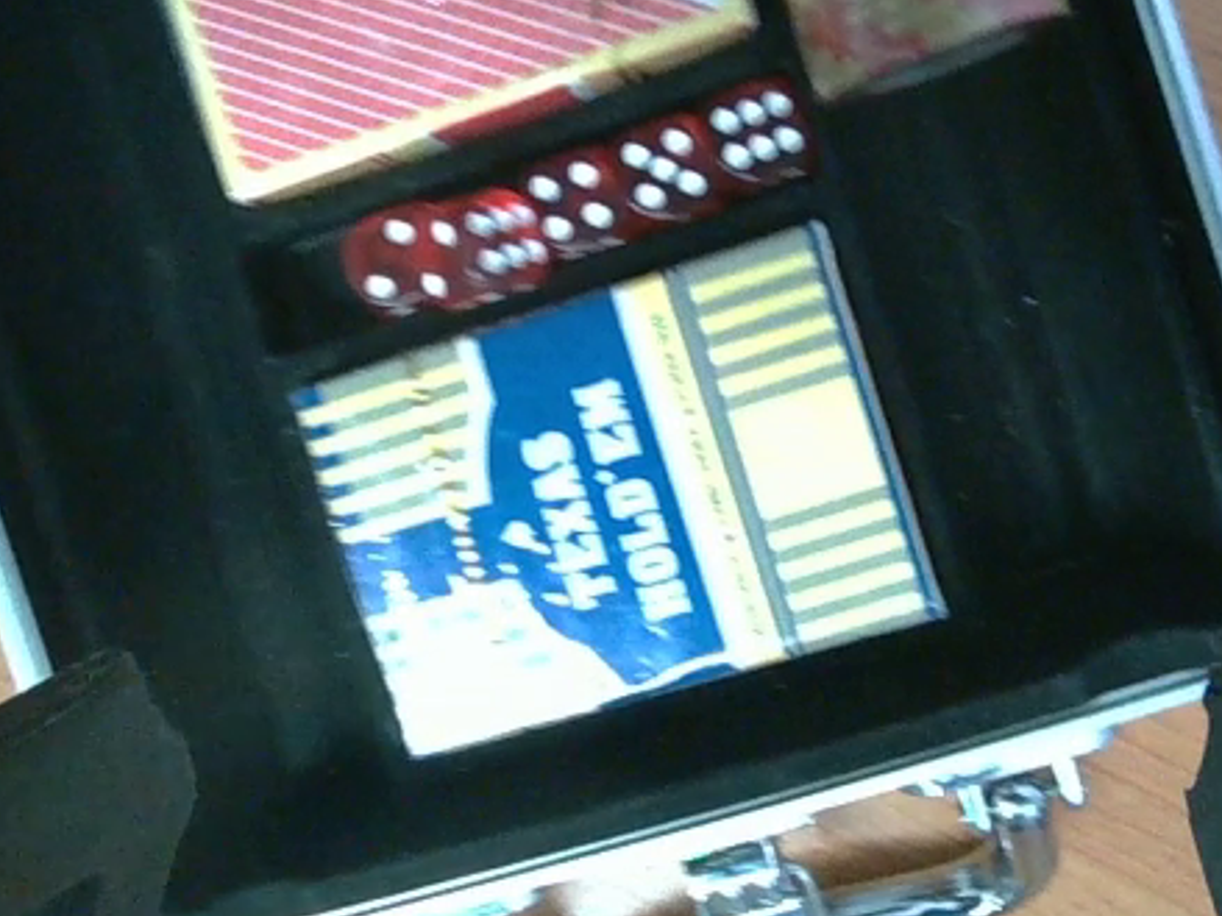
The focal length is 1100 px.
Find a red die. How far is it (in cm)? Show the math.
Pixel: (663, 160)
Opposite edges: (657, 120), (681, 217)
Span in the image = sqrt((681 - 657)**2 + (217 - 120)**2) = 100 px
Real span ~ 1.6 cm
Depth = focal length * real span / span in the image = 1100 * 1.6 / 100 = 17.6 cm
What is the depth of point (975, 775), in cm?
16.8
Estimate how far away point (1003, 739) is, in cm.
16.6
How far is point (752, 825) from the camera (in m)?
0.171
